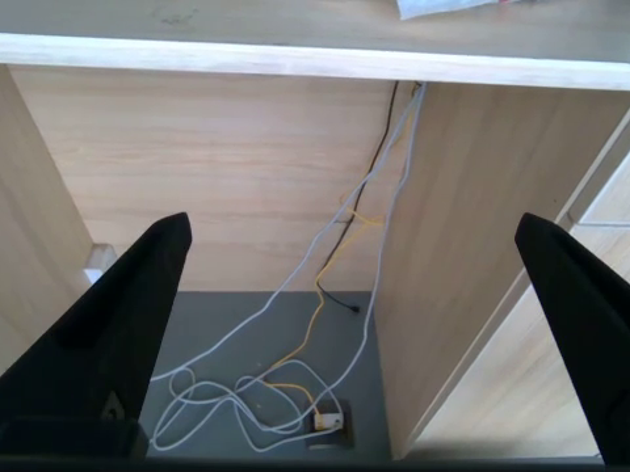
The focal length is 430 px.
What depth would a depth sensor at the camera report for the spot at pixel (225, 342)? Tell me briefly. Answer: It's roughly 1179 mm from the lens.
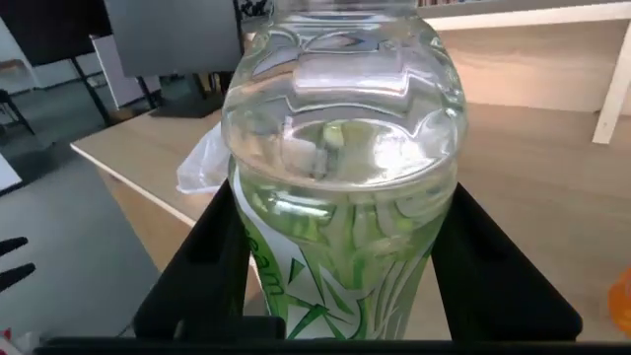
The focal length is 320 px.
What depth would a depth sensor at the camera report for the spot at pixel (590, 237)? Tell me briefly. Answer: It's roughly 316 mm from the lens.
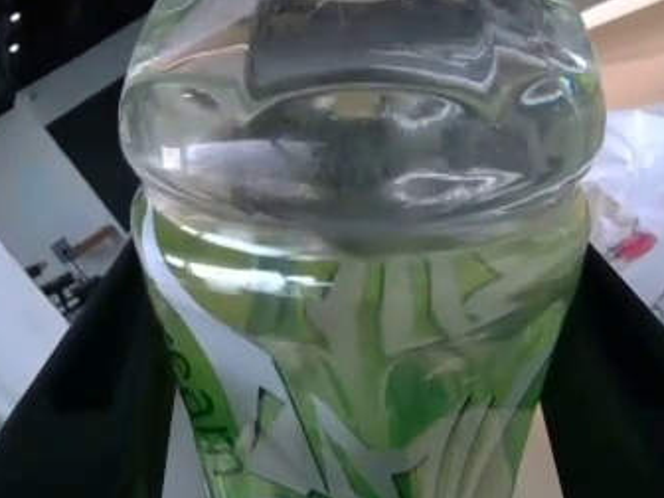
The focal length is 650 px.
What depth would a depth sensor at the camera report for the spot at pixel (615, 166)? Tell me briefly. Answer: It's roughly 611 mm from the lens.
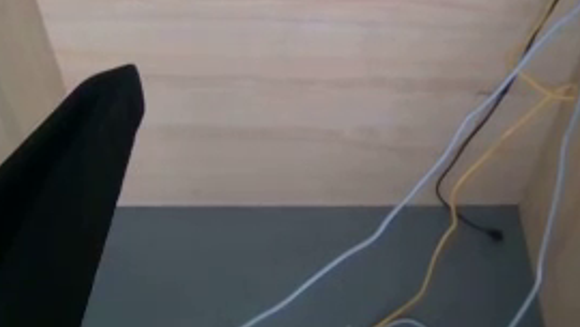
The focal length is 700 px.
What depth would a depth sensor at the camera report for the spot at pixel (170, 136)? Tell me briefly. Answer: It's roughly 1140 mm from the lens.
